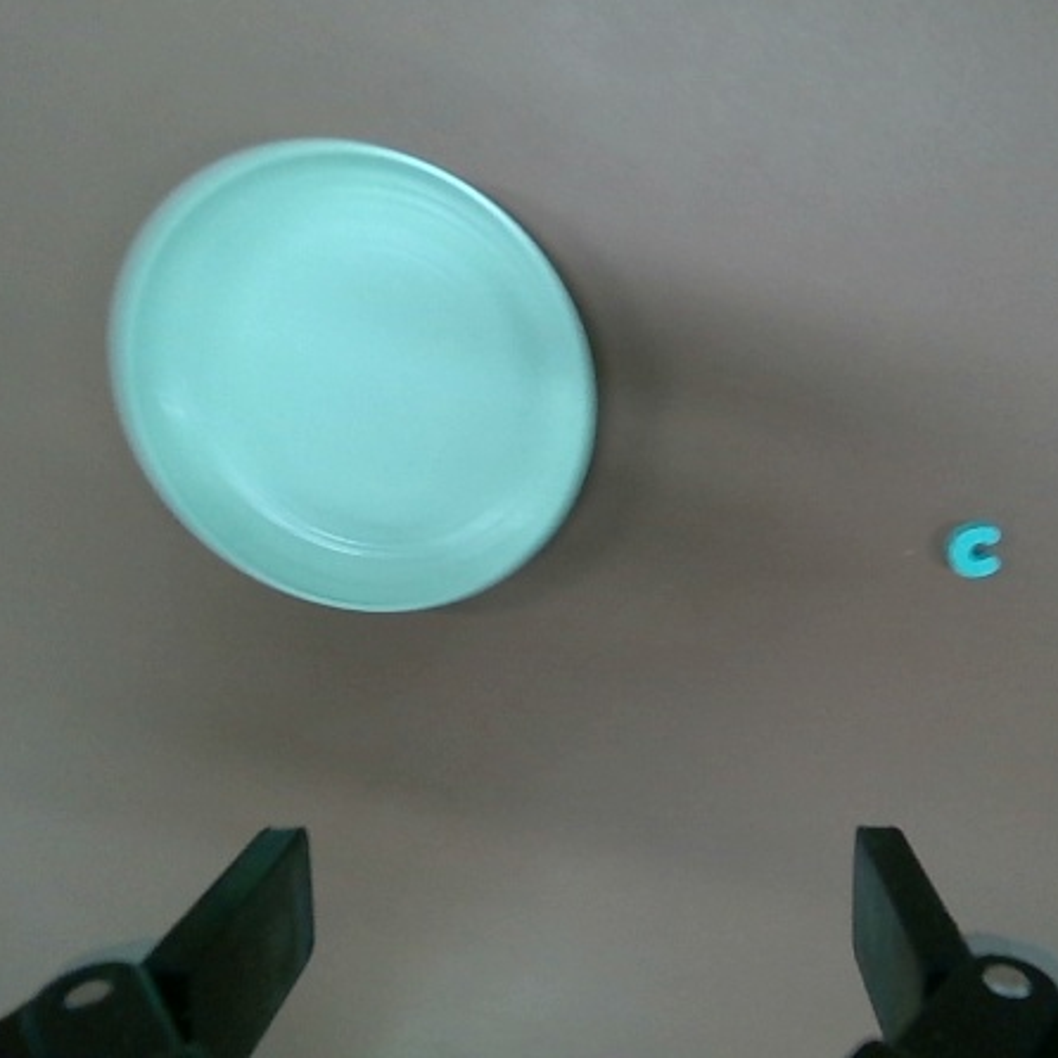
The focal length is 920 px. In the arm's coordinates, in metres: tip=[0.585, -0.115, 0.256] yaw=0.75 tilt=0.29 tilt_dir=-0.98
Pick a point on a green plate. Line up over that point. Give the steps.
Green plate: at (354, 368)
Where the gripper would land: (644, 424)
Gap right in the image: about -0.123 m
Gap up in the image: about 0.027 m
Image right, in the arm's axes = (cos(yaw), sin(yaw)) = (cos(0.75), sin(0.75)) = (0.732, 0.682)
Image up, in the arm's axes = (-sin(yaw), cos(yaw)) = (-0.682, 0.732)
Move = gap right * image right + gap up * image up = -0.123 * (0.732, 0.682) + 0.027 * (-0.682, 0.732) = (-0.108, -0.064) m
New position = tip + move = (0.585, -0.115) + (-0.108, -0.064) = (0.477, -0.179) m
Distance to move = sqrt((-0.108)^2 + (-0.064)^2) = 0.126 m
Already lined up (within 0.02 m)? 0.126 >= 0.02, so no
